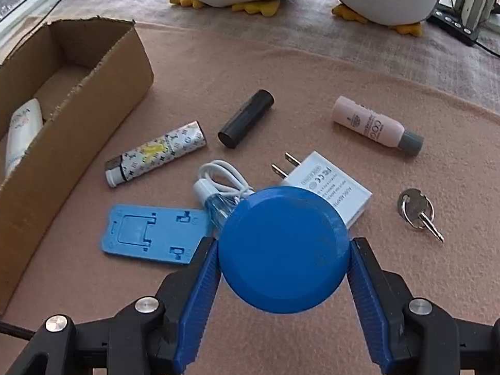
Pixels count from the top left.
Which has fewer pixel columns between it and the image's right edge: the round blue lid or the pink bottle at pixel (371, 124)?
The pink bottle.
If a scanner read the photo column by column starting from the left, which would it reach first: the pink bottle at pixel (371, 124) or the round blue lid?
The round blue lid.
If the pink bottle at pixel (371, 124) and the round blue lid were slid sideways until both sat on one line of sight from the camera, which would be hidden behind the other, the pink bottle at pixel (371, 124) or the round blue lid?
The pink bottle.
